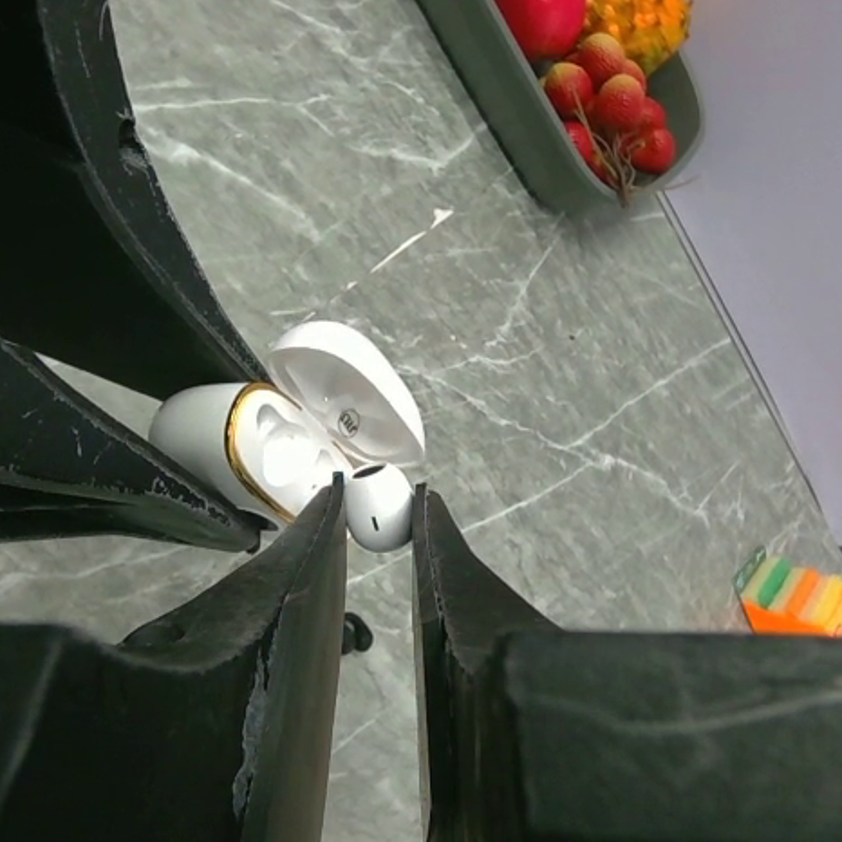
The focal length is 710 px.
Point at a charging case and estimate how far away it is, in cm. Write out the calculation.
Position in the image: (268, 445)
Opposite edges: (205, 480), (397, 372)
Size in the image = √((397 − 205)² + (480 − 372)²) = 220 px
Physical size ≈ 4.7 cm
Distance = focal length × physical size ÷ size in the image = 710 × 4.7 ÷ 220 = 15.2 cm
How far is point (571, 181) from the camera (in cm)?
53.4
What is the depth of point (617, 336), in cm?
61.3
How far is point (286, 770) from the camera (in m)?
0.07
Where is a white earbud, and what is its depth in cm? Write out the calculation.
Position in the image: (380, 495)
Opposite edges: (378, 465), (378, 551)
Size in the image = 551 − 465 = 86 px
Physical size ≈ 1.7 cm
Distance = focal length × physical size ÷ size in the image = 710 × 1.7 ÷ 86 = 14.0 cm
